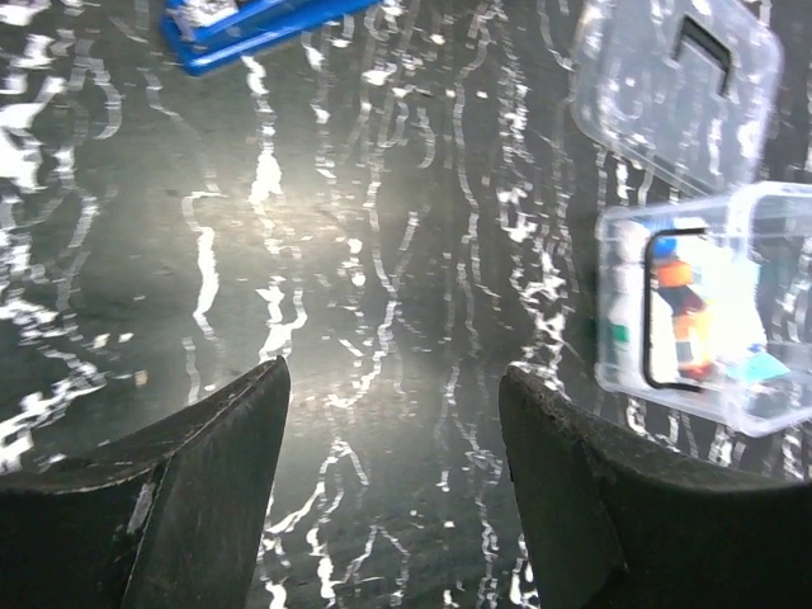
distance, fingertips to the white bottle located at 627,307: 308 mm.
